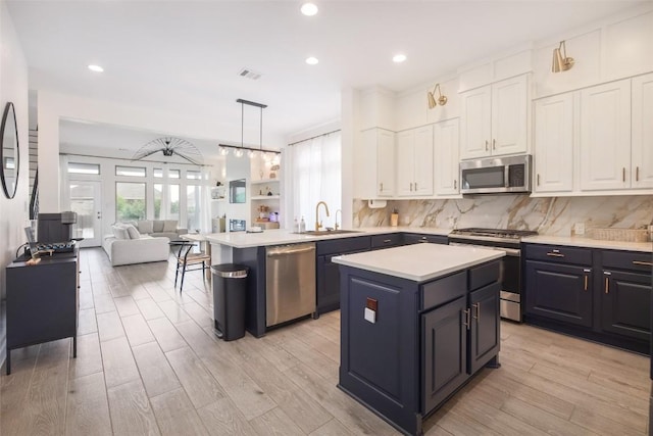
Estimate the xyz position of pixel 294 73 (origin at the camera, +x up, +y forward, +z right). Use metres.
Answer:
(1.83, 3.88, -0.41)

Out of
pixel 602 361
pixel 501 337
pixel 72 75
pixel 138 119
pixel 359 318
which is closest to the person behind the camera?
pixel 359 318

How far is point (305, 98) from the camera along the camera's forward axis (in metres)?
4.77

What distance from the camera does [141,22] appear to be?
280 cm

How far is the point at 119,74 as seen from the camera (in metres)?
3.84

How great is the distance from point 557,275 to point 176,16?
4171 millimetres

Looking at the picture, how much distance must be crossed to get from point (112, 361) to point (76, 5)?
9.68 ft

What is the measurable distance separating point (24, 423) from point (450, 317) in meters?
2.48

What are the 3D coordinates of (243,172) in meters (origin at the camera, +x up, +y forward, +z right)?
(1.18, 7.93, -2.15)

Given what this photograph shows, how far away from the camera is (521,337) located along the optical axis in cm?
284

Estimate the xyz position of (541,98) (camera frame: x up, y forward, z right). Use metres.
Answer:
(1.25, 3.21, 2.25)

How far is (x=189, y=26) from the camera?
2855mm

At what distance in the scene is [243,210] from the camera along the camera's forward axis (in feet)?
25.9

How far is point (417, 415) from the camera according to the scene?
5.25ft

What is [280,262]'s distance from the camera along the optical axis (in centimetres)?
296

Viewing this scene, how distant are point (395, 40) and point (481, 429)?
3307 mm

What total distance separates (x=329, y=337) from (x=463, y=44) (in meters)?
3.28

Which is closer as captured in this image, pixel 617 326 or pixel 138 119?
pixel 617 326

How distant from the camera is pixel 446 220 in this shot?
4.35 metres

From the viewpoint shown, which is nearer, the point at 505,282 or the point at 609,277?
the point at 609,277

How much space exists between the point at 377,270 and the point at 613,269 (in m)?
2.27

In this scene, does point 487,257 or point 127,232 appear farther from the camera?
point 127,232

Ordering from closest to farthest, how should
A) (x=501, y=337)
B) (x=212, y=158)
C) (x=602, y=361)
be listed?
(x=602, y=361), (x=501, y=337), (x=212, y=158)
